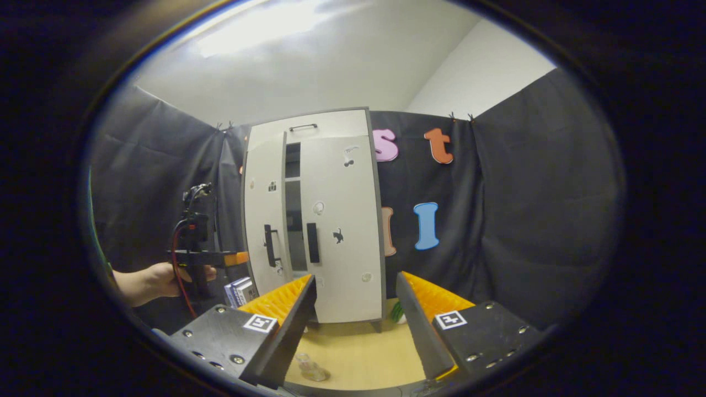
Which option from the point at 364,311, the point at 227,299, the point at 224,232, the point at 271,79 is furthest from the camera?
the point at 271,79

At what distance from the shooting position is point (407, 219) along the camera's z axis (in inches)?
38.16

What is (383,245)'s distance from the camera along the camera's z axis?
54.6 centimetres

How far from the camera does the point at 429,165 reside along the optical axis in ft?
3.262

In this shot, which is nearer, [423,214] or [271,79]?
[423,214]

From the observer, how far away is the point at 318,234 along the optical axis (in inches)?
21.71

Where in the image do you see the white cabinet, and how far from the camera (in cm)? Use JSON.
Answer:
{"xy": [314, 220], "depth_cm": 55.6}

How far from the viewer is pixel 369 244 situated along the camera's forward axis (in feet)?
1.805

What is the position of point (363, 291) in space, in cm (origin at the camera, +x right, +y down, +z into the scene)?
(3.3, 34.4, 53.4)

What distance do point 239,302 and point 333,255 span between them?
535 millimetres

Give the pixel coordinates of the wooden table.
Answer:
(359,347)

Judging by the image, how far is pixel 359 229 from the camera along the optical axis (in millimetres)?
556

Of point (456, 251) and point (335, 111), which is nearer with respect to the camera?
point (335, 111)

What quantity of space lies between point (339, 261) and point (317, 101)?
2598 mm

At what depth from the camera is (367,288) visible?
53.5cm

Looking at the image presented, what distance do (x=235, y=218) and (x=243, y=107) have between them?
7.192 feet

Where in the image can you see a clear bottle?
(310, 369)

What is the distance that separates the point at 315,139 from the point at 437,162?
0.776 metres

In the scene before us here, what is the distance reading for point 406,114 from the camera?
1.043 meters

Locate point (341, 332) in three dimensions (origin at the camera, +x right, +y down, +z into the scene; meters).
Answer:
(-0.064, 0.721, 0.649)
